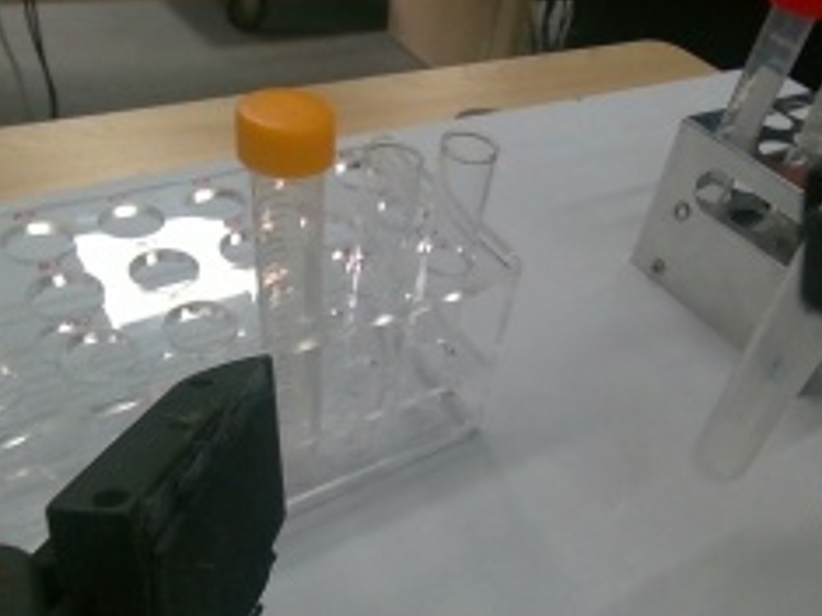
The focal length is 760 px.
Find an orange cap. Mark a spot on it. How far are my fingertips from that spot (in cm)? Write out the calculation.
Where the fingertips would meet: at (545, 405), depth ≈ 11.2 cm
Orange cap: at (285, 117), depth ≈ 15.7 cm
Ahead = object depth - fingertip depth = 15.7 - 11.2 = 4.5 cm
Right of the fingertips ≈ -5.0 cm
Down from the fingertips ≈ -5.9 cm
Total distance = sqrt(ahead^2 + right^2 + down^2) = sqrt(4.5^2 + (-5.0)^2 + (-5.9)^2) = 8.9 cm
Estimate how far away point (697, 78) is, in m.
0.544
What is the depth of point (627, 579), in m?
0.237
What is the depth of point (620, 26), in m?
1.391
